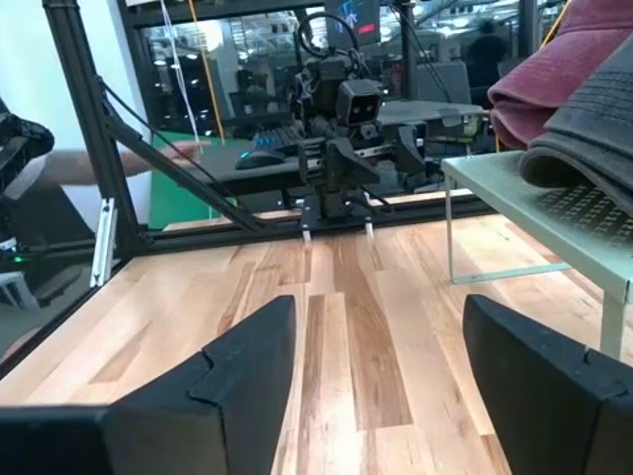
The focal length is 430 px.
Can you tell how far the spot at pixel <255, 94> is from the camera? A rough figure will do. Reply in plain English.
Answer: Roughly 153 inches from the viewpoint.
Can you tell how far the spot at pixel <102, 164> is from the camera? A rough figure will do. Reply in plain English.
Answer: Roughly 28 inches from the viewpoint.
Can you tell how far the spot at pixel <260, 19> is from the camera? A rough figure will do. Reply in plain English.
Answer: Roughly 146 inches from the viewpoint.
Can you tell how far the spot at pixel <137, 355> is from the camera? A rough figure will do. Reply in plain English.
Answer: Roughly 18 inches from the viewpoint.
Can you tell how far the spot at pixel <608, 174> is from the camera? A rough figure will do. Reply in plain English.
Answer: Roughly 8 inches from the viewpoint.
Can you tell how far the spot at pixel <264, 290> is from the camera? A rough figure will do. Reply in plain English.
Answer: Roughly 22 inches from the viewpoint.
